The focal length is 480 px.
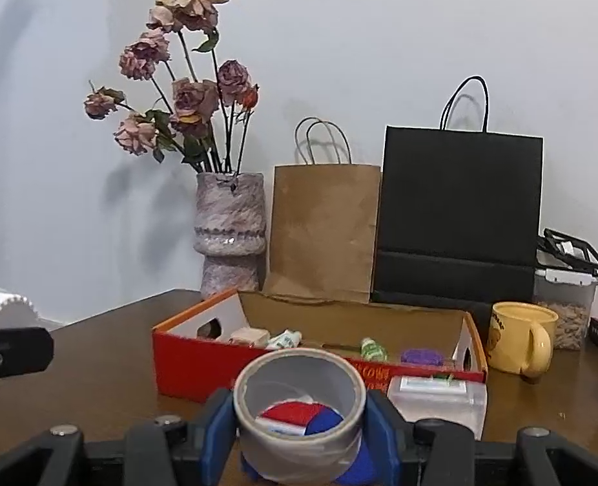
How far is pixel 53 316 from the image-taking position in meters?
1.19

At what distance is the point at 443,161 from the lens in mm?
710

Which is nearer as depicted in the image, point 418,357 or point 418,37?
point 418,357

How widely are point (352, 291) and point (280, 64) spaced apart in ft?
1.51

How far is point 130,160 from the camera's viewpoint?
3.430 ft

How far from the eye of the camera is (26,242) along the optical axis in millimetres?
1205

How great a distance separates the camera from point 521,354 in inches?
21.96

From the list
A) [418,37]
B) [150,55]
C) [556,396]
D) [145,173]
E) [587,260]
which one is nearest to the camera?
[556,396]

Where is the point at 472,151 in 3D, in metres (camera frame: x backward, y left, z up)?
(-0.691, -0.262, 0.142)

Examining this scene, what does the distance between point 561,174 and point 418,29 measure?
0.36 m

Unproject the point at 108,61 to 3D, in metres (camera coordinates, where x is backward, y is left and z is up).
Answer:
(-1.050, 0.458, 0.449)

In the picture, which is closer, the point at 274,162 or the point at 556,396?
the point at 556,396

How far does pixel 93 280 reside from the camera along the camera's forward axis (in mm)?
1121

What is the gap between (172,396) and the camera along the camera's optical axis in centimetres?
47.1

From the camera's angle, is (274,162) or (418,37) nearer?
(418,37)

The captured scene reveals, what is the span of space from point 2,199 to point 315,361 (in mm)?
1413

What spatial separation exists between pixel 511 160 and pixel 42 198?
3.670 ft

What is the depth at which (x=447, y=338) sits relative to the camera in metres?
0.61

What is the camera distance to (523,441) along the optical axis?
8.2 cm

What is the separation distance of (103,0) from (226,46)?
0.43 meters

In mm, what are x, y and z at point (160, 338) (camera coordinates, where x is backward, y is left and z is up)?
(-462, 139, -94)

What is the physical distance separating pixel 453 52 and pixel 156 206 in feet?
2.26

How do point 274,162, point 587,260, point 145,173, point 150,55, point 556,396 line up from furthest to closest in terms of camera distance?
1. point 145,173
2. point 274,162
3. point 150,55
4. point 587,260
5. point 556,396
